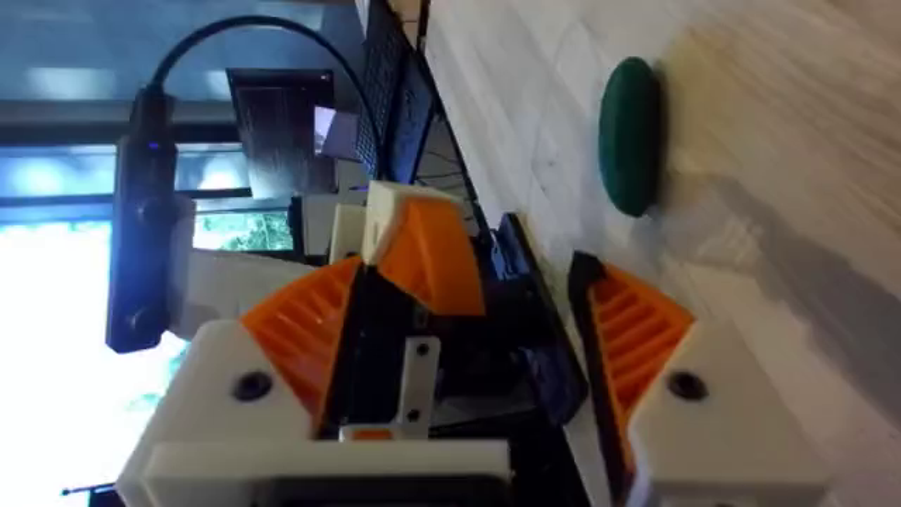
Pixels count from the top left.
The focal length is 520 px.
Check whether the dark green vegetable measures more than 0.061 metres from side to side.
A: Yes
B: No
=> B
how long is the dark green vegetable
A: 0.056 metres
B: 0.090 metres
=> B
